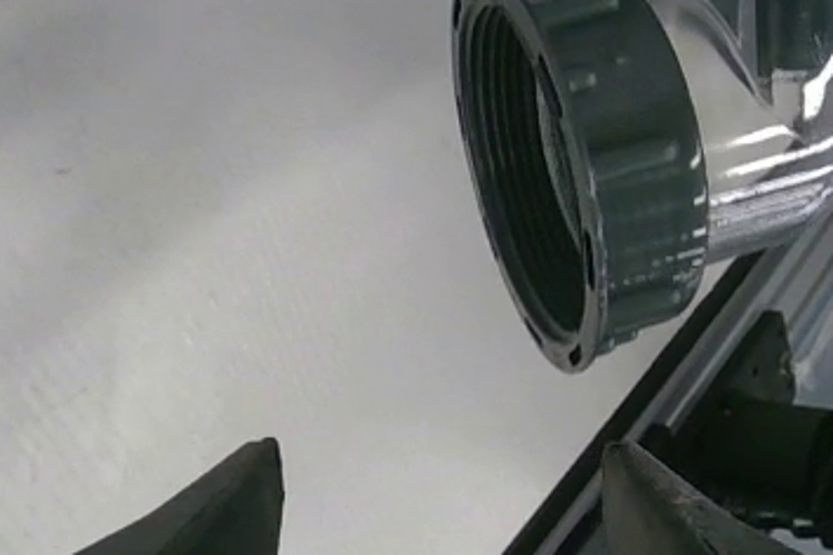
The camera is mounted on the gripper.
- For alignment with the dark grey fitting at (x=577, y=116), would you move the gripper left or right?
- right
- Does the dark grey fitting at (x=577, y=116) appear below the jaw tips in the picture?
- no
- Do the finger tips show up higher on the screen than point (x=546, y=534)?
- yes
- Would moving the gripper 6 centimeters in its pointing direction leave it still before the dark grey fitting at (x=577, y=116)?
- no
